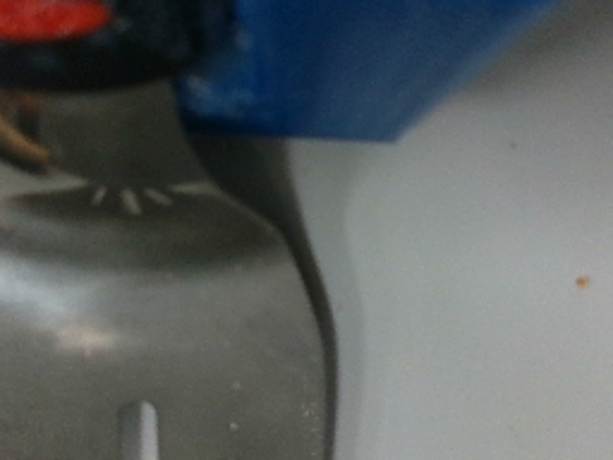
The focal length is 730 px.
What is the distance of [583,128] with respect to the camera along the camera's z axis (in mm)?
79

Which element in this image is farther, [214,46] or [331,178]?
[331,178]

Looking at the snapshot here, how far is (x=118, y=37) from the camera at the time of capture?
41mm

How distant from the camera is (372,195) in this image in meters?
0.080

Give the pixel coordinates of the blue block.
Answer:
[381, 27]

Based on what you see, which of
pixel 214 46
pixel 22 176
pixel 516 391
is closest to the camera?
pixel 214 46

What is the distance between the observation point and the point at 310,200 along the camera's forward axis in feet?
0.263

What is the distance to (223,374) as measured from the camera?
82 millimetres

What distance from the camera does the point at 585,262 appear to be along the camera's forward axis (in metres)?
0.083

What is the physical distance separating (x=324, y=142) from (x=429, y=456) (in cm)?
4.1

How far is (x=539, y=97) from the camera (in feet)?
0.254

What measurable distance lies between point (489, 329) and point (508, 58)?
3.1cm

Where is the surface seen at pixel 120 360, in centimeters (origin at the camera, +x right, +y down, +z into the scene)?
(-2.0, 1.4, 8.0)

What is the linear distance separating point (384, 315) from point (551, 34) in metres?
0.035

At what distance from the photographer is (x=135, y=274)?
77 mm

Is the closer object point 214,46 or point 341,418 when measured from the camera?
point 214,46

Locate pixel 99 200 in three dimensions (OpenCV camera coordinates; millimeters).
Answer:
(-20, -3, 72)

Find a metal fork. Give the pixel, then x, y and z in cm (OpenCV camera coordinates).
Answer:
[144,327], at (-1.7, 1.0, 7.9)
